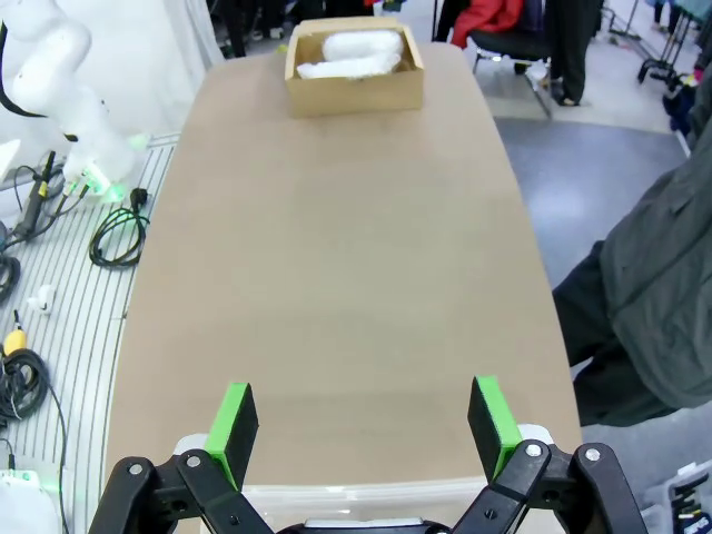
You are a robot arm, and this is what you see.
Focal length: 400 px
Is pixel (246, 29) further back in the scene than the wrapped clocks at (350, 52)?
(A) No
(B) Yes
B
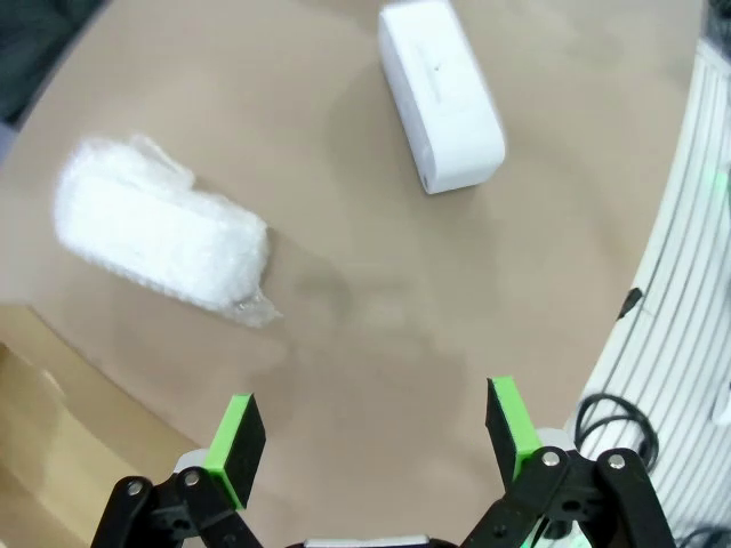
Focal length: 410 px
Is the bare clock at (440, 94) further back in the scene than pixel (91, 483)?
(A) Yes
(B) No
B
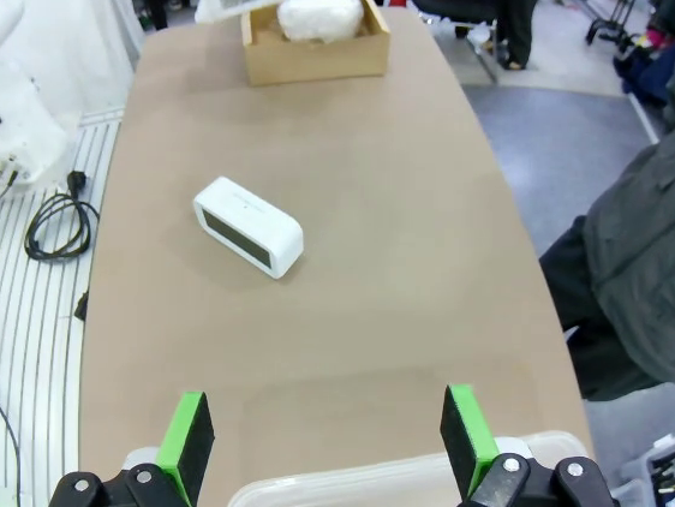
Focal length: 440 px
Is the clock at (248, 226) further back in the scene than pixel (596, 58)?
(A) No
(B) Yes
A
